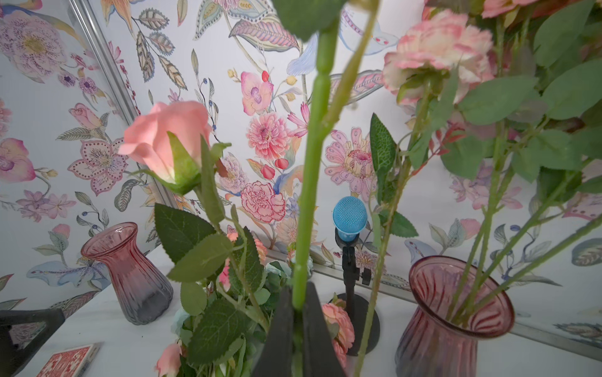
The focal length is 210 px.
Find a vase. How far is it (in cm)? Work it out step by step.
Pixel: (143, 287)
Edges: (103, 231), (161, 314)
Span in pixels = √((161 − 103)² + (314 − 231)²) = 101 px
Actual span ≈ 22.8 cm
Distance = focal length × actual span ÷ span in pixels = 210 × 22.8 ÷ 101 = 47.4 cm
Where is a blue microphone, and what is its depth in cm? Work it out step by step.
Pixel: (350, 215)
Edges: (334, 224), (366, 212)
Span in pixels = √((366 − 334)² + (224 − 212)²) = 34 px
Actual span ≈ 4.7 cm
Distance = focal length × actual span ÷ span in pixels = 210 × 4.7 ÷ 34 = 29.0 cm
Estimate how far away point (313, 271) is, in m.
0.557
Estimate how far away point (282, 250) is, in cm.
64.6
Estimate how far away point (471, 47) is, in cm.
14.9
